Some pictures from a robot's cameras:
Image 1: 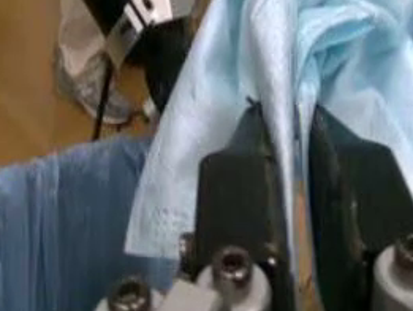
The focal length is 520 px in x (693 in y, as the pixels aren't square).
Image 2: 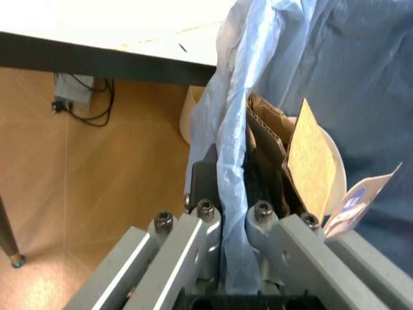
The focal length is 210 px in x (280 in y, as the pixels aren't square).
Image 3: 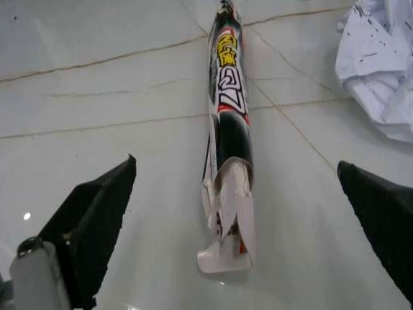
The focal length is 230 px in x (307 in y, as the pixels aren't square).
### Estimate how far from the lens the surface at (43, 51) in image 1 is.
1.84 m

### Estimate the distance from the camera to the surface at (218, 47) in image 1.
0.14 m

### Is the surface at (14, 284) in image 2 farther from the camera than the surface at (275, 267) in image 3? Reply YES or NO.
YES

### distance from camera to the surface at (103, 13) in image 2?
0.18 m

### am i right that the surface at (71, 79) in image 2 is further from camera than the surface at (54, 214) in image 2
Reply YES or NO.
YES

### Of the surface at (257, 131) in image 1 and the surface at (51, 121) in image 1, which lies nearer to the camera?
The surface at (257, 131) in image 1

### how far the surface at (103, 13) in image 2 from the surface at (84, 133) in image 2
0.85 m

